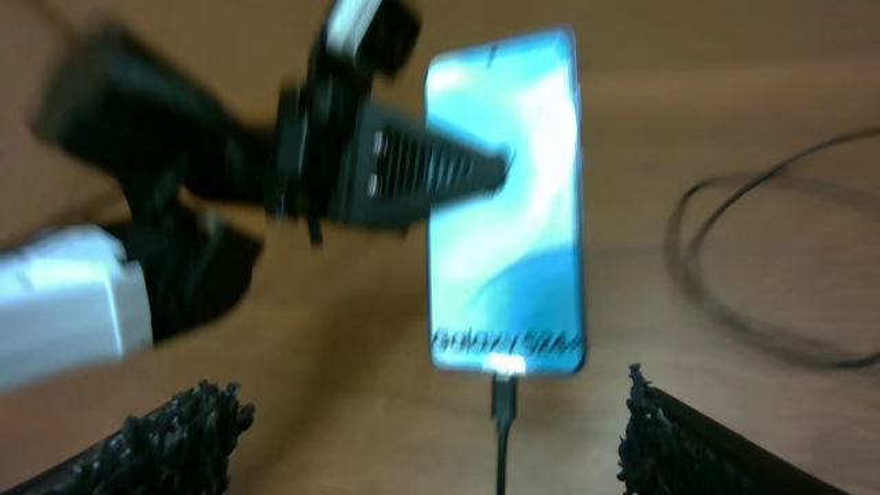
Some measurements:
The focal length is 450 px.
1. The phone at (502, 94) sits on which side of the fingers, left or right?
right
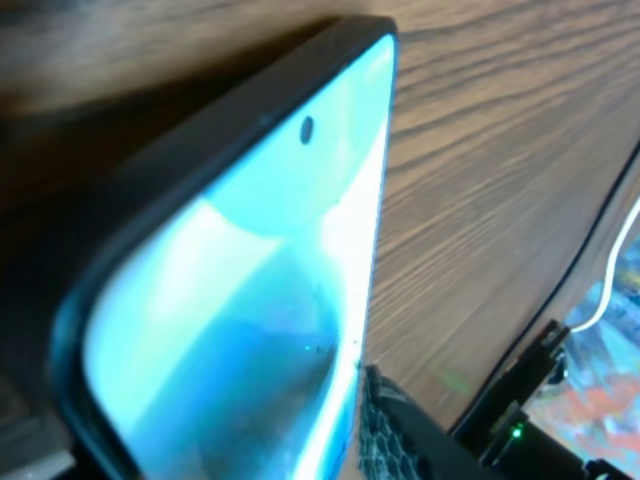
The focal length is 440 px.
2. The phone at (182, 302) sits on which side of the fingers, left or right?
left
